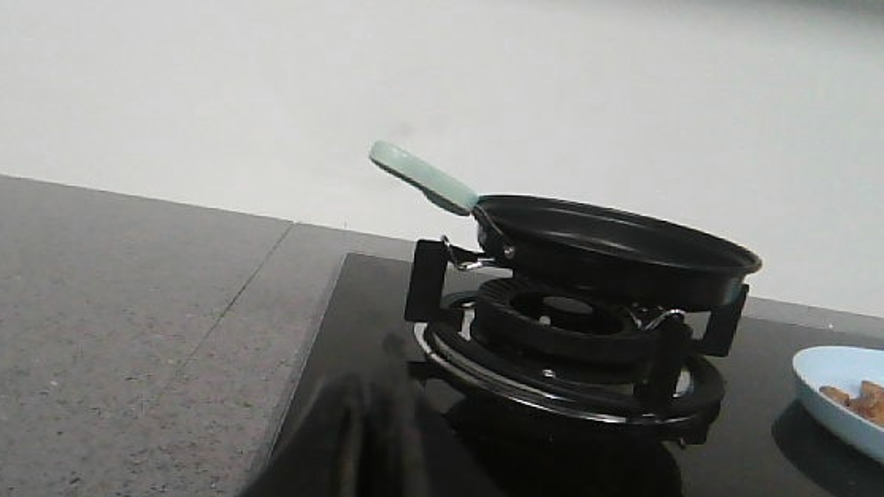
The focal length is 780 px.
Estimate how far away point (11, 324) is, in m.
0.424
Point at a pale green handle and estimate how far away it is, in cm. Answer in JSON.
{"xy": [442, 188], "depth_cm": 39.9}
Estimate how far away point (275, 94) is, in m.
0.717
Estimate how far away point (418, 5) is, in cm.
68.7
